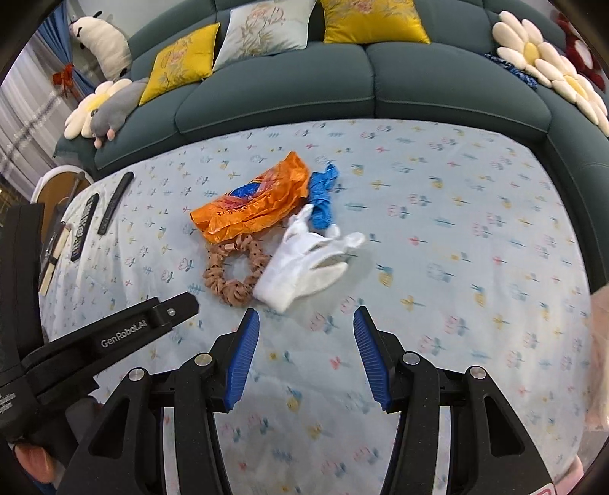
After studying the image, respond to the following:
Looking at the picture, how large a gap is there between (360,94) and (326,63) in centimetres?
16.6

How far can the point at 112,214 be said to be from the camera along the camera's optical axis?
34.8 centimetres

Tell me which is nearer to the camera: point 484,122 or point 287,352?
point 287,352

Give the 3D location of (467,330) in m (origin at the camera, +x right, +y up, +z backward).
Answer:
(0.144, -0.066, -0.166)

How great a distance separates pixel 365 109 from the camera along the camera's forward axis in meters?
0.60

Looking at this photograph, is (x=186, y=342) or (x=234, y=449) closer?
(x=234, y=449)

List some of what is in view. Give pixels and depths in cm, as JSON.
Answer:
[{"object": "brown dotted scrunchie", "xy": [236, 274], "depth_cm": 23.6}, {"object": "dark green sofa", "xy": [343, 87], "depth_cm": 55.1}, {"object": "white glove", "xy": [305, 262], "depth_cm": 19.1}, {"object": "crumpled orange plastic wrapper", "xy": [250, 205], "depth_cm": 24.9}]

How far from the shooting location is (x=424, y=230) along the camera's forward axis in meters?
0.22

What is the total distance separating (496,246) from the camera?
190mm

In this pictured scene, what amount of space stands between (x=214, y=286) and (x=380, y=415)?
0.639 ft

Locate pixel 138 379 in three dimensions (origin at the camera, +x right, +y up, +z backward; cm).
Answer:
(-6.1, -4.5, -6.1)

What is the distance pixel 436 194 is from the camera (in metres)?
0.23

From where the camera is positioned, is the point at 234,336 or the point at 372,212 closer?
the point at 234,336

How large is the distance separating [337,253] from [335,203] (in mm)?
78

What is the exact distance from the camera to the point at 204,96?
64.6cm

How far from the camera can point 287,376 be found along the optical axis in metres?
0.18

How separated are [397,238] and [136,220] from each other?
39.0 cm

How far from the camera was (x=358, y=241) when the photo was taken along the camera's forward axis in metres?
0.20
